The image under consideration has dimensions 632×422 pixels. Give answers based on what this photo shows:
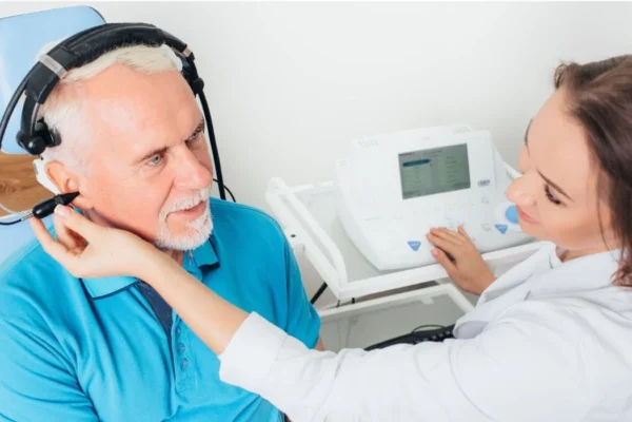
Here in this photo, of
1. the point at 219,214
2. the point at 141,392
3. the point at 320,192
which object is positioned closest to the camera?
the point at 141,392

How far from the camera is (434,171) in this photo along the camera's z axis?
4.49 feet

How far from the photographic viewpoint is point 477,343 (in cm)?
84

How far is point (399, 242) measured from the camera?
1.30 meters

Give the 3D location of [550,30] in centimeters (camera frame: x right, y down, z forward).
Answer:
(69, -53, 179)

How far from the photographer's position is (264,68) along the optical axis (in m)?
1.56

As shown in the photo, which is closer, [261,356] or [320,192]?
[261,356]

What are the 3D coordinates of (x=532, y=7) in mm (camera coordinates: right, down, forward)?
(620, -580, 1737)

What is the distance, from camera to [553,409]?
798mm

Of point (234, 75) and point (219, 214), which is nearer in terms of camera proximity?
point (219, 214)

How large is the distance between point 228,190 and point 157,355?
29.7 inches

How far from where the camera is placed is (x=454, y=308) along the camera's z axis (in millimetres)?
1738

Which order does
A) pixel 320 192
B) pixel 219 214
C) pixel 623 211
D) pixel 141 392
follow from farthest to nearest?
pixel 320 192 → pixel 219 214 → pixel 141 392 → pixel 623 211

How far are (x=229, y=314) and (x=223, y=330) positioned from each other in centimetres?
2

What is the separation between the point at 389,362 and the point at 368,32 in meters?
1.01

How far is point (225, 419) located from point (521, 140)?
1.34m

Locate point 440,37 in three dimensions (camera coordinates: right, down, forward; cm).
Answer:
(35, -48, 168)

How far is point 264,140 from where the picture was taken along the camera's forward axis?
65.2 inches

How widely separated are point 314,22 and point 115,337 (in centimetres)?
97

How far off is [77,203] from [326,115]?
2.91 ft

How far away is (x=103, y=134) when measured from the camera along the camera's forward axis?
0.85 m

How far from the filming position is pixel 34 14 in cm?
108

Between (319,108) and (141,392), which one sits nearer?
(141,392)
